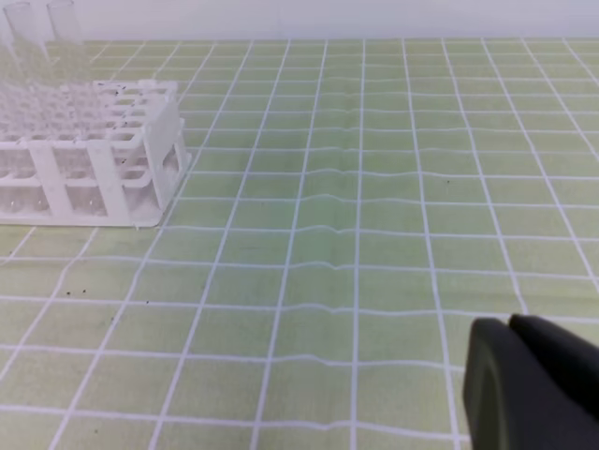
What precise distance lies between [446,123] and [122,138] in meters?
0.298

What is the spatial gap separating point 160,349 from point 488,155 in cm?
31.5

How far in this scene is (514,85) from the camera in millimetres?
589

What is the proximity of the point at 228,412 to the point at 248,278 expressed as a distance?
10.0 centimetres

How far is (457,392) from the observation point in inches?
11.20

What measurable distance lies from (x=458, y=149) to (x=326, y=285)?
0.208 metres

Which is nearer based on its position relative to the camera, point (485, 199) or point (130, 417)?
point (130, 417)

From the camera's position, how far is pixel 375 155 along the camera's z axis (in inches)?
19.00

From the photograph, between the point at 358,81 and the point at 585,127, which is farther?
the point at 358,81

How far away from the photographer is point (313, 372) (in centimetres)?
29.8

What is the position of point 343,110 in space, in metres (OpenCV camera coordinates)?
(0.053, -0.128, 0.557)

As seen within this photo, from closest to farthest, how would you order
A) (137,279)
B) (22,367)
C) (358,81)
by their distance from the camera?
(22,367) < (137,279) < (358,81)

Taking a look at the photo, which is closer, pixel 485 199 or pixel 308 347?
pixel 308 347

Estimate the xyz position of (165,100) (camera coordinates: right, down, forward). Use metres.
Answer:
(-0.091, -0.102, 0.417)

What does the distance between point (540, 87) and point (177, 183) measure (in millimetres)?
384

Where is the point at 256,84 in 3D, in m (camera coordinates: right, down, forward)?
(-0.035, -0.168, 0.615)

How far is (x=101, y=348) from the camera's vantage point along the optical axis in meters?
0.318

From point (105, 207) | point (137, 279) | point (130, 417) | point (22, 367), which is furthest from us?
point (105, 207)

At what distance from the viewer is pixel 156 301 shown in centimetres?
34.7

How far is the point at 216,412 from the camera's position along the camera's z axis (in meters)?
0.281

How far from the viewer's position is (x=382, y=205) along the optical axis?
421 millimetres

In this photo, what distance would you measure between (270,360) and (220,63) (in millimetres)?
459

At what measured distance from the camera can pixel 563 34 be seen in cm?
70.7
